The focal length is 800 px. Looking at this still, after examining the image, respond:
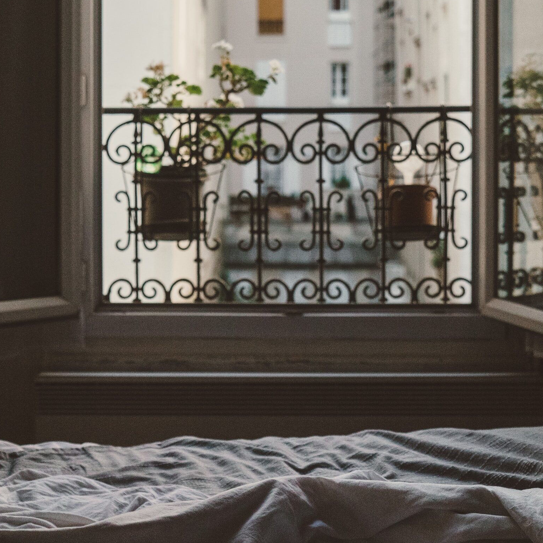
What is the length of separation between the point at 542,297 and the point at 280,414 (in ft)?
3.59

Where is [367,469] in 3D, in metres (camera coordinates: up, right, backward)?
(-0.38, 0.18, -1.52)

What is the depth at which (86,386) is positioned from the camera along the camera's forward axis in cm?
320

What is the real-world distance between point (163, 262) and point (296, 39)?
2037 cm

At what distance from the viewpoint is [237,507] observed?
1197mm

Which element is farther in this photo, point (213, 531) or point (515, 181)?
point (515, 181)

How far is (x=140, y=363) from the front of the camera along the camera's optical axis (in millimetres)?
3347

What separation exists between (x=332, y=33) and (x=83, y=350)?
23.5 m

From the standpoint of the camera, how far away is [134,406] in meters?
3.17

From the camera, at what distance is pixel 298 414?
315cm

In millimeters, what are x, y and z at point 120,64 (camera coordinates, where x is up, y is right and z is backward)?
(1485, -1086, -5790)

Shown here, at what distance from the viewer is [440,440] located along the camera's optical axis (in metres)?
1.66

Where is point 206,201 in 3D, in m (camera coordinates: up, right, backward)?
(0.32, -0.29, -3.62)

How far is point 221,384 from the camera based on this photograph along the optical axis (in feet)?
10.4

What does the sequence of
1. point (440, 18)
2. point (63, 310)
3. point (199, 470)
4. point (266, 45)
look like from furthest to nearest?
point (266, 45) → point (440, 18) → point (63, 310) → point (199, 470)

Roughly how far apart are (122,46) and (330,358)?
3.30 m

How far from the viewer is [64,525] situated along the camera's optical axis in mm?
1198

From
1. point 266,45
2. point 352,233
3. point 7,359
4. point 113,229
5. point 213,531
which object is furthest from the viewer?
point 266,45

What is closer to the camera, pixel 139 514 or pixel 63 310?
pixel 139 514

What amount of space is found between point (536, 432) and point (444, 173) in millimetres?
2092

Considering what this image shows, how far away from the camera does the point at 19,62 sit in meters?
2.76

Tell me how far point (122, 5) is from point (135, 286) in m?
2.64

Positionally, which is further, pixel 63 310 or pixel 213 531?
pixel 63 310
